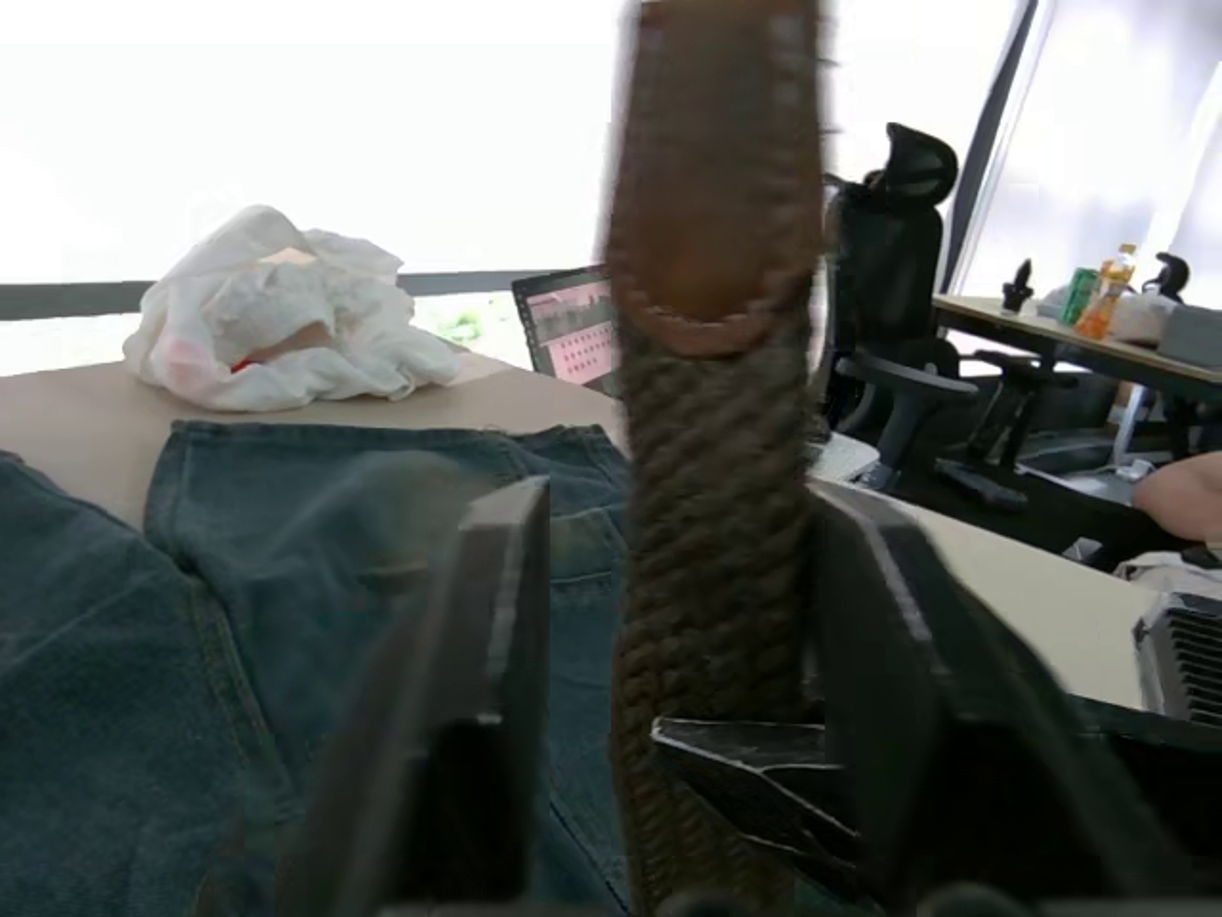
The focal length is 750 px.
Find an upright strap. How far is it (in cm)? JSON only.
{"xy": [718, 495], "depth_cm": 8.9}
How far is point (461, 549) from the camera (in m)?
0.077
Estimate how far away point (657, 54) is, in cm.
8.6
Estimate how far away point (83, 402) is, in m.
0.457
